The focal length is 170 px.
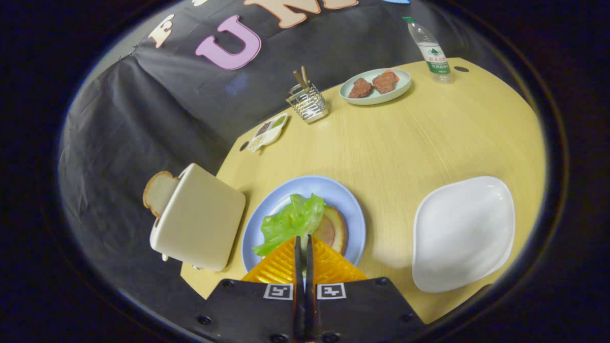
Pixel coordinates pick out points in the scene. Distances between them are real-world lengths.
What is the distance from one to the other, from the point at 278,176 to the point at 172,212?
0.252m

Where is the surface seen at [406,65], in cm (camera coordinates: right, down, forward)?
(37.0, -45.3, 40.1)

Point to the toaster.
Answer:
[201, 219]

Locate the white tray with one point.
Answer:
(462, 234)

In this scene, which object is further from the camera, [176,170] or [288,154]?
[176,170]

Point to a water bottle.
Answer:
(429, 48)

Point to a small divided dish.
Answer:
(268, 132)

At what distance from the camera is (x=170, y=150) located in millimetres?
663

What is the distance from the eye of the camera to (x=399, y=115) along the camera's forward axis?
0.925 feet

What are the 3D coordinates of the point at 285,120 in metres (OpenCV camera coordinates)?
(-0.068, -0.202, 0.551)

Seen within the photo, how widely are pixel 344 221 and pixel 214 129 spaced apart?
0.951 metres

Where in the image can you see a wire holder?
(307,102)

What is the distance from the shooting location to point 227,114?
31.22 inches

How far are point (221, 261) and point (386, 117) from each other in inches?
19.05

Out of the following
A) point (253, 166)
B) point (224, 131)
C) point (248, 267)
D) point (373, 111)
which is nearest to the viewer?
point (248, 267)

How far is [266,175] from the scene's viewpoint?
0.422m

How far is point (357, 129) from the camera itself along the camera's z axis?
1.089 ft

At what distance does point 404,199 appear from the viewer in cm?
18.8

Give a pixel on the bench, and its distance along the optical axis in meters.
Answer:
(409, 137), 0.240 meters

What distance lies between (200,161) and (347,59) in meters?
0.932

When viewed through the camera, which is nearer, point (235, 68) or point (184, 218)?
point (184, 218)

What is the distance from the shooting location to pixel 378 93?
0.362 metres

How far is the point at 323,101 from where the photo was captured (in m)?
0.439
